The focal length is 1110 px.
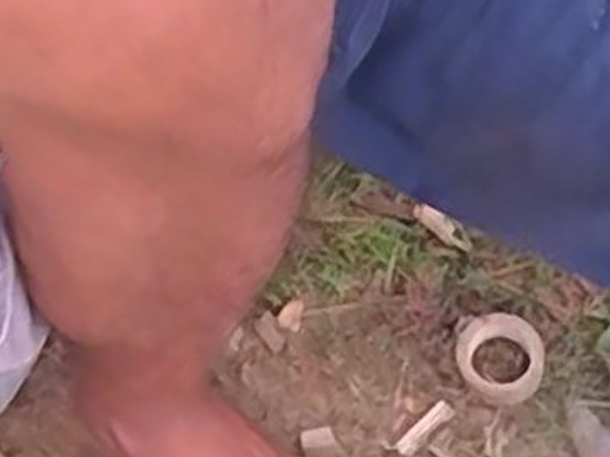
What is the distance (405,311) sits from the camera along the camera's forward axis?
72.1 centimetres

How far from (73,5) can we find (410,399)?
0.517 metres

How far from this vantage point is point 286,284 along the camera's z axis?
0.743 m

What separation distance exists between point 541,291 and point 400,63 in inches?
12.71

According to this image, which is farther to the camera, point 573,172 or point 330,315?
point 330,315

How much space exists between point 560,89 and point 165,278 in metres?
0.168

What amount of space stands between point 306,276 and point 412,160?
28.5cm

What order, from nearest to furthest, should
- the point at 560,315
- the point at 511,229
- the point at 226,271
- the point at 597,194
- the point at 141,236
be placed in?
the point at 141,236, the point at 226,271, the point at 597,194, the point at 511,229, the point at 560,315

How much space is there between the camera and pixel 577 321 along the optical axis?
2.325ft

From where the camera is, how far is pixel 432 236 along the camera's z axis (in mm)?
752

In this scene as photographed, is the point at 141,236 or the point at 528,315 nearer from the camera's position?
the point at 141,236

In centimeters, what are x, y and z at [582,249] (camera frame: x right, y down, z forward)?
(11.5, 0.9, 45.6)

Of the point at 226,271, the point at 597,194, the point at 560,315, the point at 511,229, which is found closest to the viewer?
the point at 226,271

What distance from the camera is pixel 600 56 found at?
406 millimetres

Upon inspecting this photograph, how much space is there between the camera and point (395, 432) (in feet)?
2.258

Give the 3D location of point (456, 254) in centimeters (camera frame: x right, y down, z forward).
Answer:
(10.2, 1.8, 74.3)

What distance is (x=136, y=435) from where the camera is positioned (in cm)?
54.6

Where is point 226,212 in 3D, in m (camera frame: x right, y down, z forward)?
(-0.023, -0.005, 0.320)

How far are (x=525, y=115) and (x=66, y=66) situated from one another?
238 millimetres

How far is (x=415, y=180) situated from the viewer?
48.0cm

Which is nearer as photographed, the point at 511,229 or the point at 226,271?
the point at 226,271

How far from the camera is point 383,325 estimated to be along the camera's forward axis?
2.370 feet

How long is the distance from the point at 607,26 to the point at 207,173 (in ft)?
0.627
